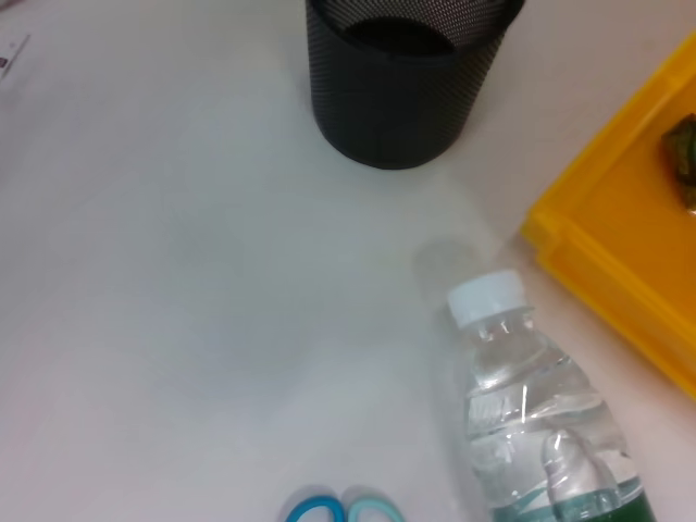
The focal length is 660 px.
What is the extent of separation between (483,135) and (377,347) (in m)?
0.120

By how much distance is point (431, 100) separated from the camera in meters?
0.260

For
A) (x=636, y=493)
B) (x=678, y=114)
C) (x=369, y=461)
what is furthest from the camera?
(x=678, y=114)

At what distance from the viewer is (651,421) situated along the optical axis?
0.985 feet

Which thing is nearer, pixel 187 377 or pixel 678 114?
pixel 187 377

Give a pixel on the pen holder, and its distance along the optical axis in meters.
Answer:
(402,65), 0.228 meters

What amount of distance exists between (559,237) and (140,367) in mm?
190

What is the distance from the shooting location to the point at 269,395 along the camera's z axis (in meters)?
0.297

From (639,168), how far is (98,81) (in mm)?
272

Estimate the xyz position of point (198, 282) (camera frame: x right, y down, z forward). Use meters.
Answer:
(-0.073, 0.009, 0.308)

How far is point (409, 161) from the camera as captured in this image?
31.7 cm

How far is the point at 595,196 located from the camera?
12.74 inches

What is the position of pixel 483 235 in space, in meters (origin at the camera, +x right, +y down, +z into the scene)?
(0.062, -0.013, 0.319)

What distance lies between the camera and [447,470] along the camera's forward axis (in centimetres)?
29.1

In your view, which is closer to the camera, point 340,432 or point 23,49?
point 340,432

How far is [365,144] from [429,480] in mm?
153

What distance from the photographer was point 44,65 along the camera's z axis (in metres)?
0.332

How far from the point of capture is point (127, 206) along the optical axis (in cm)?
31.6
